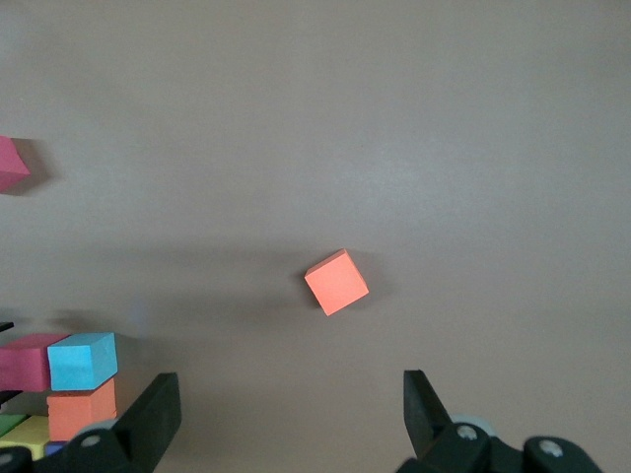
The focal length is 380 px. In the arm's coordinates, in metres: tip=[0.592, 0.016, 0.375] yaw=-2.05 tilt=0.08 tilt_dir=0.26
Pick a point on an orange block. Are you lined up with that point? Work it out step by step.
Orange block: at (336, 283)
Spot straight below the gripper: (321, 271)
Error right in the image ≈ 0.019 m
Error up in the image ≈ -0.016 m
Image right, in the arm's axes = (cos(yaw), sin(yaw)) = (cos(-2.05), sin(-2.05)) = (-0.461, -0.887)
Image up, in the arm's axes = (-sin(yaw), cos(yaw)) = (0.887, -0.461)
Move = error right × image right + error up × image up = 0.019 × (-0.461, -0.887) + (-0.016) × (0.887, -0.461) = (-0.023, -0.009) m
Target = tip + move = (0.592, 0.016) + (-0.023, -0.009) = (0.569, 0.007) m
Length of the move = √((-0.023)² + (-0.009)²) = 0.025 m
Lined up (within 0.02 m)? 0.025 ≥ 0.02, so no
